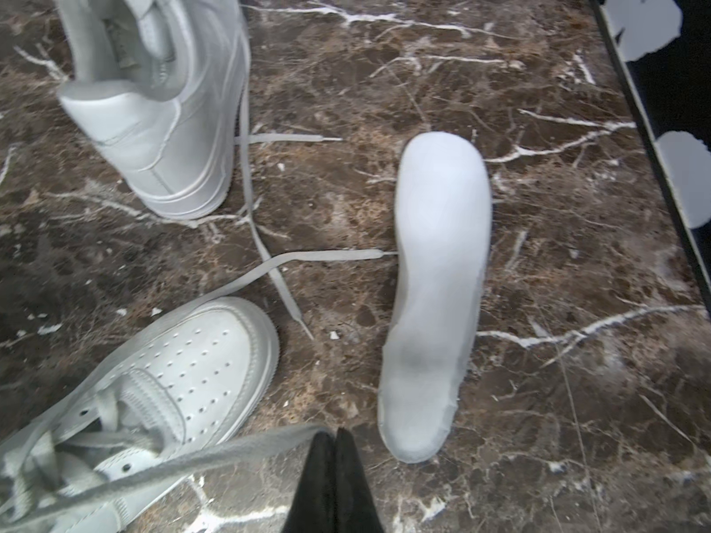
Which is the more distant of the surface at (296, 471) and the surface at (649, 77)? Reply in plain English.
That's the surface at (649, 77).

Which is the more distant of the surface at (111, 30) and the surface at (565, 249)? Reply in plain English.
That's the surface at (565, 249).

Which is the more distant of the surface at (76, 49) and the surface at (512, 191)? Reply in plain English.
That's the surface at (512, 191).

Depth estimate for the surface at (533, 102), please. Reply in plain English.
Approximately 33.3 cm.

